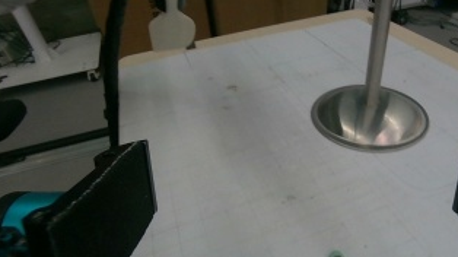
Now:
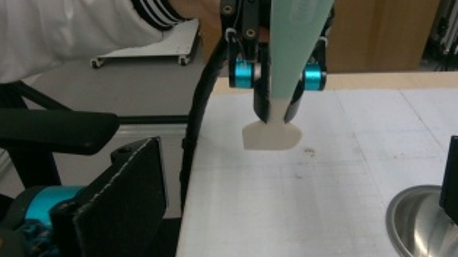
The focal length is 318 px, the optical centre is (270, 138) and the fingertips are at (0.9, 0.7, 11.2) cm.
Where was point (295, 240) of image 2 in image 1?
[233, 152]
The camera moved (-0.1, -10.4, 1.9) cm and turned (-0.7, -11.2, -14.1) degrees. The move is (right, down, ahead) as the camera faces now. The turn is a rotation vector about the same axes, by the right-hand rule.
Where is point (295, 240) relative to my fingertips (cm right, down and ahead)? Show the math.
In image 1: (233, 152)
Lens distortion: small
With the camera's turn undone = (233, 152) rotated by (0.7, 11.2, 14.1) degrees = (293, 146)
Disparity in y = 146 − 240 = -94 px
Pixels from centre = 146 − 138 = 8 px
Depth = (focal length × move down − pixels from centre × move ahead) ÷ disparity = (318 × (-10.4) − 8 × 1.9) ÷ (-94) = (-3307.2 − 15.2) ÷ (-94) = -3322.4 ÷ (-94) = 35.3 cm
Right of the camera = (x − centre x) × depth ÷ focal length = (295 − 270) × 35.3 ÷ 318 = 2.8 cm
Down from the camera = (y − centre y) × depth ÷ focal length = (240 − 138) × 35.3 ÷ 318 = 11.3 cm
Offset = (right, down, depth) − fingertips = (2.8, 11.3, 35.3) − (0.9, 0.7, 11.2) = (1.9, 10.6, 24.1) cm
Between the fingers? no
